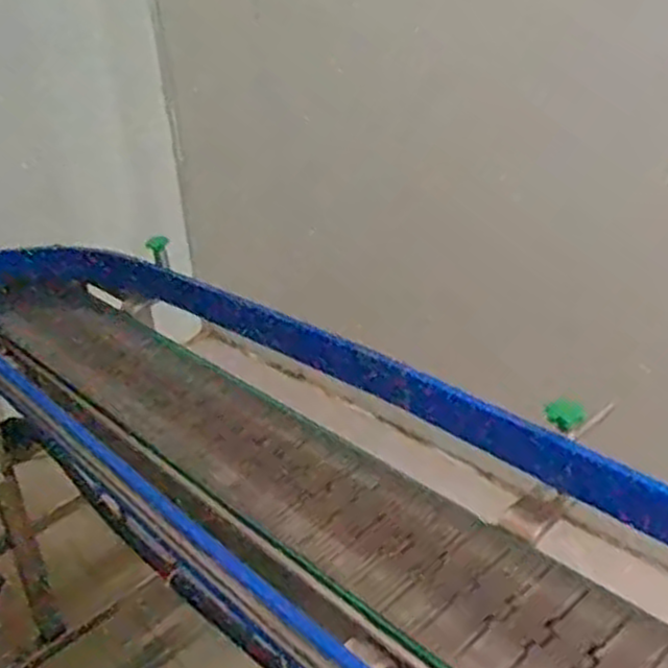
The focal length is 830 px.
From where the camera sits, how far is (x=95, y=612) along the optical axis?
1.650 m

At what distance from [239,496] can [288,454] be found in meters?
0.077

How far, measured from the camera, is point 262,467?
100.0cm

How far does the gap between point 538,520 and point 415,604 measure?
0.178m

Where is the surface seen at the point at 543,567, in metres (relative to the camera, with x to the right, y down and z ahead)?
(0.192, 0.215, 0.803)

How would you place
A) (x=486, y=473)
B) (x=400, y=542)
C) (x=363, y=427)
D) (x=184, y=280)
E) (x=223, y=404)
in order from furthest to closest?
(x=363, y=427) > (x=486, y=473) > (x=184, y=280) > (x=223, y=404) > (x=400, y=542)

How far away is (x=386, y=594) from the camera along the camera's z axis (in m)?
0.790

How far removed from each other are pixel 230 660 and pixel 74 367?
675 mm

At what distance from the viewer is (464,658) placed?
28.52 inches

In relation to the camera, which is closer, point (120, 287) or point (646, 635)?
point (646, 635)

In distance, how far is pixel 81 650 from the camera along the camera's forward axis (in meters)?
1.607

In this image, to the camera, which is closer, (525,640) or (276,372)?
(525,640)

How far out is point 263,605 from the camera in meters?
0.751

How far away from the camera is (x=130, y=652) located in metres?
1.609

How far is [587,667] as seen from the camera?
28.06 inches

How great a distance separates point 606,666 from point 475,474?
54.95 inches

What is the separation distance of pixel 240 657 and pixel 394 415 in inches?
38.08

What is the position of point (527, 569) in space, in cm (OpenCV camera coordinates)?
(17.9, 21.9, 80.7)

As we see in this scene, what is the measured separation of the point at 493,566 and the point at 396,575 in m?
0.092

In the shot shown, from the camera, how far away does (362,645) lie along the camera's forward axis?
2.431ft

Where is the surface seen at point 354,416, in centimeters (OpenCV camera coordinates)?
(5.7, 24.8, 253.8)

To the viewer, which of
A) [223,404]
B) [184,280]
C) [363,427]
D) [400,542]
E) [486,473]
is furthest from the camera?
[363,427]

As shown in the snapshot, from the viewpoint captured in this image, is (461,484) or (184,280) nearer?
(184,280)
